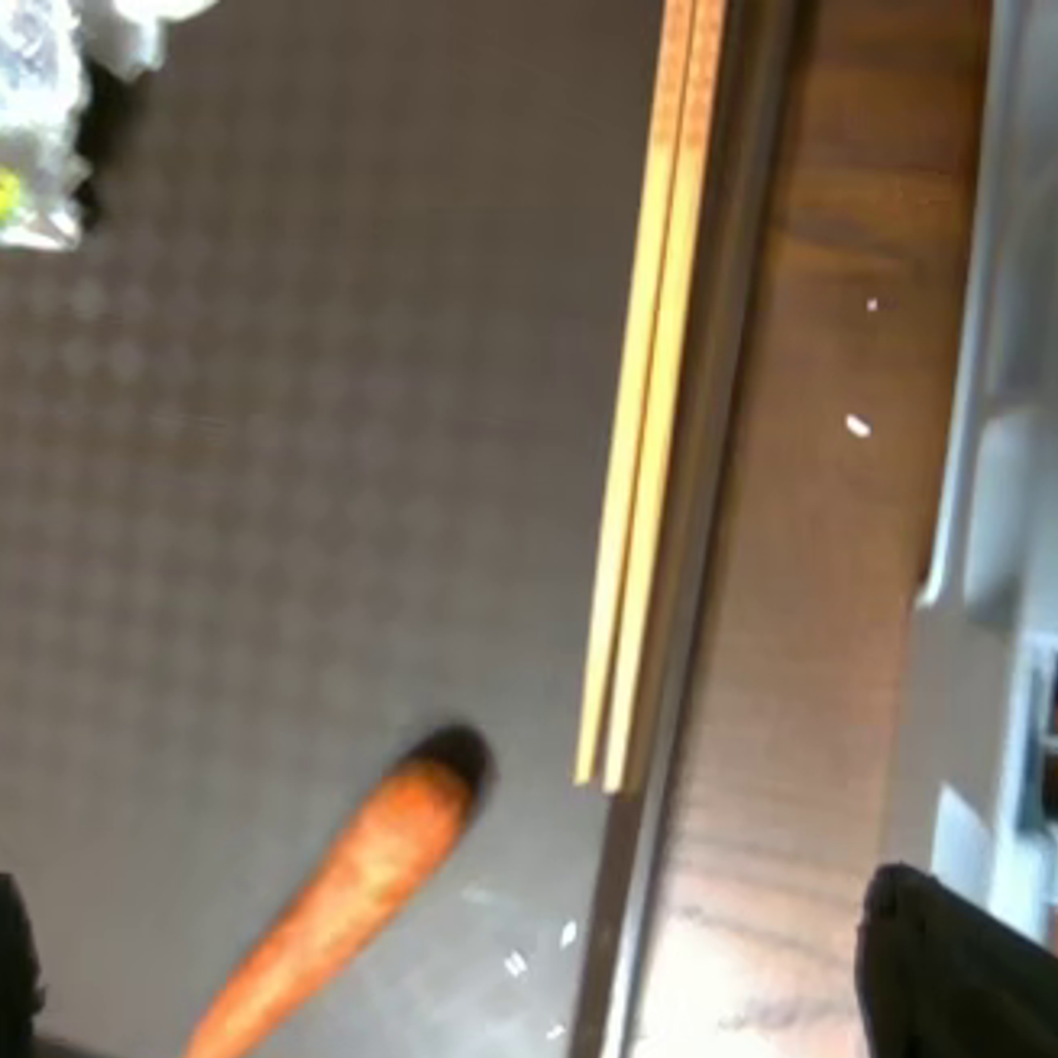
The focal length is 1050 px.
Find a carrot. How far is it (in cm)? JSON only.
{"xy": [402, 836], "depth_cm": 28.0}
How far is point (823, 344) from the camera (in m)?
0.264
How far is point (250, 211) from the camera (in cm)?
31.6
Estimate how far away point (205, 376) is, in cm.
32.2
